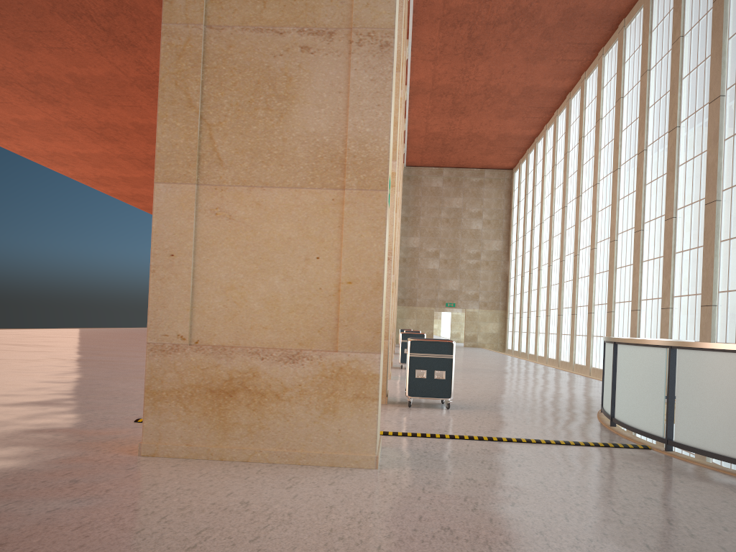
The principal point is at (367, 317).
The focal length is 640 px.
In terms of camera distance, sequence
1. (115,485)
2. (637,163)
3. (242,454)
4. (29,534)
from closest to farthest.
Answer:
1. (29,534)
2. (115,485)
3. (242,454)
4. (637,163)

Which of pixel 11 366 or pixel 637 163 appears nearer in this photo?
pixel 11 366

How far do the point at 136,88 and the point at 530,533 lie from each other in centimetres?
4544

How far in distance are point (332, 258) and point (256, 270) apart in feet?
3.26

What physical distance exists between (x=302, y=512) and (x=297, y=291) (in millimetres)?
3020

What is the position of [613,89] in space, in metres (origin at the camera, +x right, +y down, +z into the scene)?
(12.64, -11.76, 32.76)

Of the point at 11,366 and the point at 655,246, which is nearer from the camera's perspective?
the point at 11,366

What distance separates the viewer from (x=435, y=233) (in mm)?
61837

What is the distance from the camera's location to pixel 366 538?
5398mm

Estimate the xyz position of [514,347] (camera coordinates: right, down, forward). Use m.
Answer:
(13.17, 2.68, 57.26)

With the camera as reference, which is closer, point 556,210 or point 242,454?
point 242,454

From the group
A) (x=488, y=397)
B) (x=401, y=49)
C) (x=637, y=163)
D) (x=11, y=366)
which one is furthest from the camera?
(x=637, y=163)

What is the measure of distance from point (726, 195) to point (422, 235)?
41788 millimetres

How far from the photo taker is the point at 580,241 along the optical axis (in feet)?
123

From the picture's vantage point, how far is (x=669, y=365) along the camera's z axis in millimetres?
10050

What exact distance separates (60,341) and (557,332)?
3083 cm

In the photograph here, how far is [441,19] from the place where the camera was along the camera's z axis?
3211 centimetres

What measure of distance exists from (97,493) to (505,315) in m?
57.3

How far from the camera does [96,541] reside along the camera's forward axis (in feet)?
16.6

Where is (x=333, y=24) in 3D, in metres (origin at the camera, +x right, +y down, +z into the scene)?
(-0.44, -3.75, 8.15)

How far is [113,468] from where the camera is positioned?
742cm

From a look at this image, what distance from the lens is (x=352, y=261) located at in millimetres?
8076

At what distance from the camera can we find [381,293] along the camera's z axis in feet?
26.4
